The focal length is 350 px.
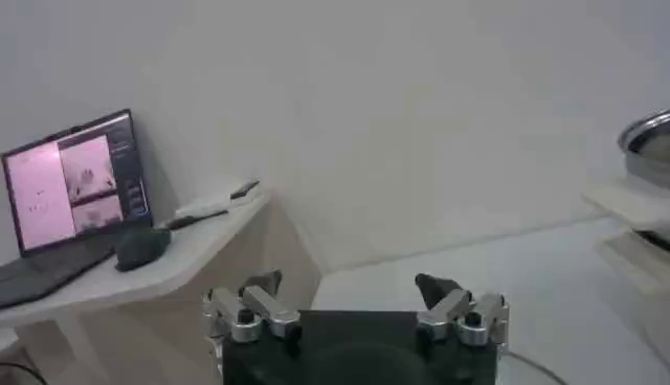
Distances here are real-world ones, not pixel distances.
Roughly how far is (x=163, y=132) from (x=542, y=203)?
2.552 ft

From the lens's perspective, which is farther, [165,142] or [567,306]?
[165,142]

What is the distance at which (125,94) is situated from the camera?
74.2cm

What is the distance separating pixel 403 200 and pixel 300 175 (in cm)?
21.3

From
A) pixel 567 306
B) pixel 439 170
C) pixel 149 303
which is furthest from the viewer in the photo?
pixel 149 303

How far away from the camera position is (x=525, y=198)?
2.092 feet

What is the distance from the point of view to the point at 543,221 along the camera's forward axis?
2.100 ft

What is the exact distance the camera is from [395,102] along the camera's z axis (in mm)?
639

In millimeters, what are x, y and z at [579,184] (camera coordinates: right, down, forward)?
(442, -15, 614)

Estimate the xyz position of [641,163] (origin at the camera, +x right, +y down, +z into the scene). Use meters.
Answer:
(0.250, -0.024, 0.278)

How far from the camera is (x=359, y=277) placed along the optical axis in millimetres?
686

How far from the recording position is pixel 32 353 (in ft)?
2.45

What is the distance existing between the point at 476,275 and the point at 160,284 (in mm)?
474

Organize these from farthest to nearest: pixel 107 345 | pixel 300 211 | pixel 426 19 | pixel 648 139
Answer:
pixel 107 345 > pixel 300 211 > pixel 426 19 > pixel 648 139

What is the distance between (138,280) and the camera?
0.42 metres

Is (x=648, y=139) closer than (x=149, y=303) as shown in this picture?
Yes

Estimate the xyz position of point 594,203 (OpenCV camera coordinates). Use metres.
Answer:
(0.223, 0.009, 0.292)

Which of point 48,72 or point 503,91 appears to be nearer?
point 503,91

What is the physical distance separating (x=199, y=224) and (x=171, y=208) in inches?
8.78

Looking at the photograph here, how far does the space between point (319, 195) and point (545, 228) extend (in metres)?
0.43

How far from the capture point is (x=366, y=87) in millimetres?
641

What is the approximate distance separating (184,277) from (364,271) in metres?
0.39

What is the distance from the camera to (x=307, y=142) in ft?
2.27
